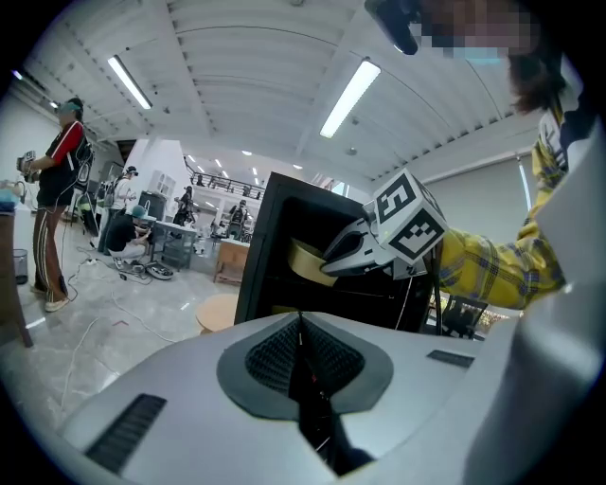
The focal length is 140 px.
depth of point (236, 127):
201 centimetres
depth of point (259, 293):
22 centimetres
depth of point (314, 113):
153 centimetres
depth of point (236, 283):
239 centimetres
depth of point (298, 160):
253 centimetres
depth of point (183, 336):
83 centimetres
